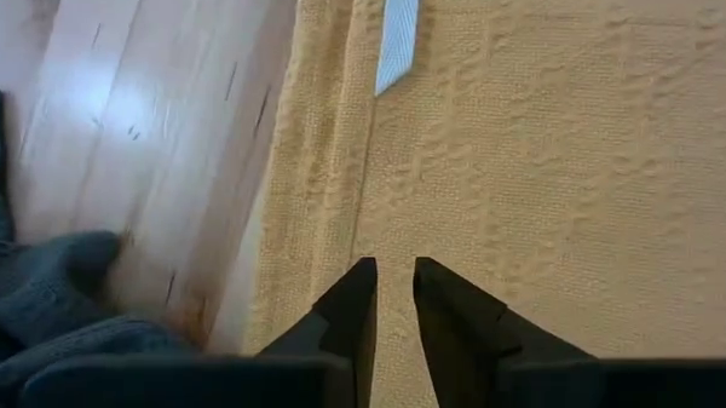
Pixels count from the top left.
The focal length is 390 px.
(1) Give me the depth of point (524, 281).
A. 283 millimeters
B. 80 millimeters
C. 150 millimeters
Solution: C
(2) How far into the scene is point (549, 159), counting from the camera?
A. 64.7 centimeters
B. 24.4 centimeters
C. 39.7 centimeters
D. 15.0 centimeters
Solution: D
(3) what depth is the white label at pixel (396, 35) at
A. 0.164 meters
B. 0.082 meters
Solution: A
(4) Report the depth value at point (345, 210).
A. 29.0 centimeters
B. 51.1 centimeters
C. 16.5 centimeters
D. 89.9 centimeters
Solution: C
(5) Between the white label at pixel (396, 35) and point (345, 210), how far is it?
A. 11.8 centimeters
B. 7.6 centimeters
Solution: B
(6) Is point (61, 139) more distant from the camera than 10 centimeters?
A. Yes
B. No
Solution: A
